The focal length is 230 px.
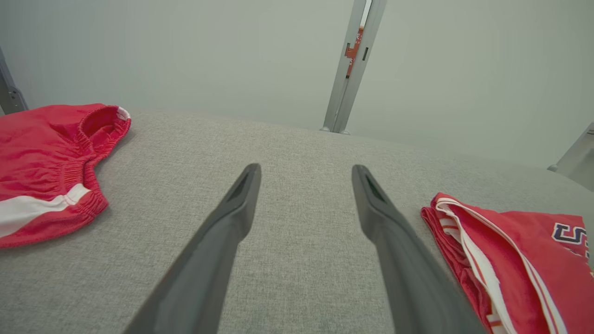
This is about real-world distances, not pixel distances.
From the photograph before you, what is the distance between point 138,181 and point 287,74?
532 mm

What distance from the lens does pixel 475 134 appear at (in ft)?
2.616

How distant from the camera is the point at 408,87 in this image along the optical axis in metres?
0.698

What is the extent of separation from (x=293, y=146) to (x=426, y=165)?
8.93 inches

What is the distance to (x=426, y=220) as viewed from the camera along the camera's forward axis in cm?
25.3

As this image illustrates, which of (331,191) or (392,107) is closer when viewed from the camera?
(331,191)

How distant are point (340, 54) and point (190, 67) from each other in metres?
0.436

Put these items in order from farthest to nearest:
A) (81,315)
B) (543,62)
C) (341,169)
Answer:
(543,62), (341,169), (81,315)

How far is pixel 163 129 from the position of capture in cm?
34.0

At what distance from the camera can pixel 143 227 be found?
196mm

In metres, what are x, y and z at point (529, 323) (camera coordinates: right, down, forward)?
(0.186, 0.132, 0.166)

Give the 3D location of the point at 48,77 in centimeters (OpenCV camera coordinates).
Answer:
(-76.8, -25.3, 64.9)

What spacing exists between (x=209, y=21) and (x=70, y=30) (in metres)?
0.397

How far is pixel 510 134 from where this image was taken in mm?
801

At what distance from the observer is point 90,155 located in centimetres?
24.8

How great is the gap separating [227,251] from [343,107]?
27.90 inches

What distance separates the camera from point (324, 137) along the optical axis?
0.414m

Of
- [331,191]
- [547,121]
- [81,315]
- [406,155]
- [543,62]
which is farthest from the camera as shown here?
[547,121]

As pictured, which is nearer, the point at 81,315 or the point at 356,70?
the point at 81,315

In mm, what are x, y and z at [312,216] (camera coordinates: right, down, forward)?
(16, 60, 236)

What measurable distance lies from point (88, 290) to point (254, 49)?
0.628 meters

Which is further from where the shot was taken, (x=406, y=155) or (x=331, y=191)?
(x=406, y=155)

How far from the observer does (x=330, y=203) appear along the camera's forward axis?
0.256 m
